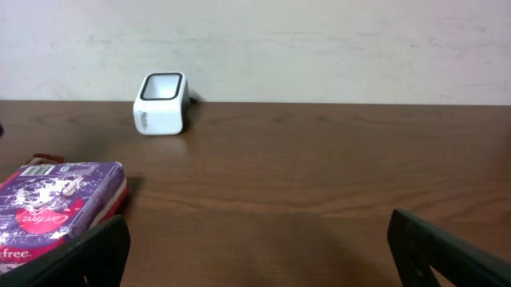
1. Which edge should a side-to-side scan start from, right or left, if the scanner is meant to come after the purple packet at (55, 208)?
left
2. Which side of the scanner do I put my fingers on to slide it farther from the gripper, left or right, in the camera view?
right
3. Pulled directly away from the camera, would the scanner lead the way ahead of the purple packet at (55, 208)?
yes
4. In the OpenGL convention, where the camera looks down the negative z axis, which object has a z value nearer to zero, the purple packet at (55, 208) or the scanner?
the purple packet
